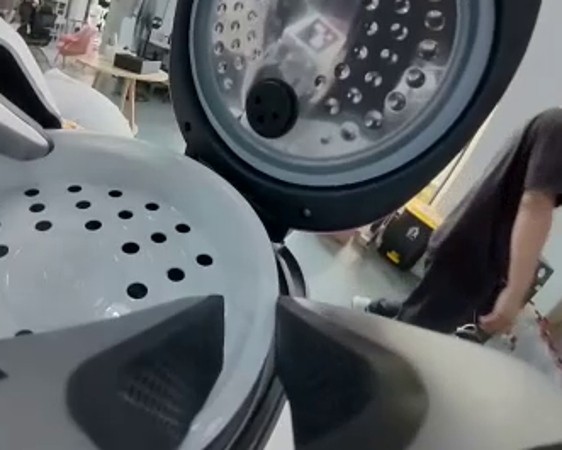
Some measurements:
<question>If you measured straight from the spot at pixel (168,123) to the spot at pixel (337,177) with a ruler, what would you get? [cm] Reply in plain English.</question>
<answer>The spot at pixel (337,177) lies at a distance from the spot at pixel (168,123) of about 307.5 cm.</answer>
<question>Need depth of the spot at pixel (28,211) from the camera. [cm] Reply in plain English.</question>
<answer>The spot at pixel (28,211) has a depth from the camera of 13.1 cm.</answer>
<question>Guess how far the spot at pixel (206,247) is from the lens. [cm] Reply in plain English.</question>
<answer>Relative to the camera, the spot at pixel (206,247) sits at a depth of 15.3 cm.</answer>
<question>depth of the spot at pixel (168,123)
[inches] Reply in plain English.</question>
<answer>Seen from the camera, the spot at pixel (168,123) lies at a depth of 105.4 in.</answer>
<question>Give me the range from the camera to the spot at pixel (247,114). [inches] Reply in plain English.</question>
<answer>In this image, the depth of the spot at pixel (247,114) is roughly 7.5 in.</answer>
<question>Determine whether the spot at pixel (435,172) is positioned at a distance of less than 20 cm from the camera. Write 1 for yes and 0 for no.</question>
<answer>1</answer>
